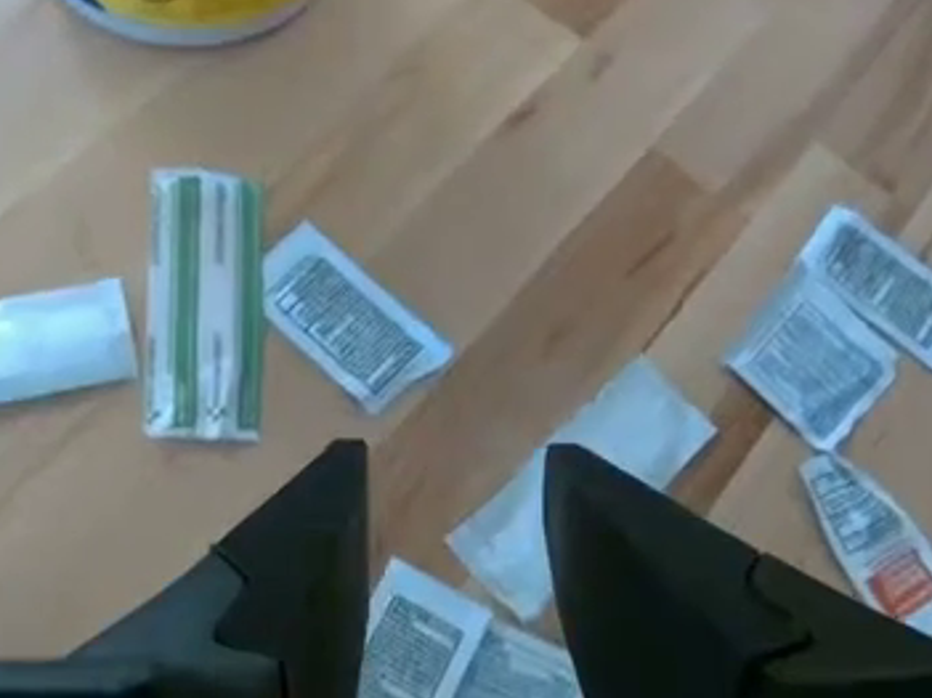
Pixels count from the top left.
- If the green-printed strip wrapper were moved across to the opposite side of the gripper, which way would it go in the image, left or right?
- Right.
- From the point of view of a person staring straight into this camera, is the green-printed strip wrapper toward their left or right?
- Right.
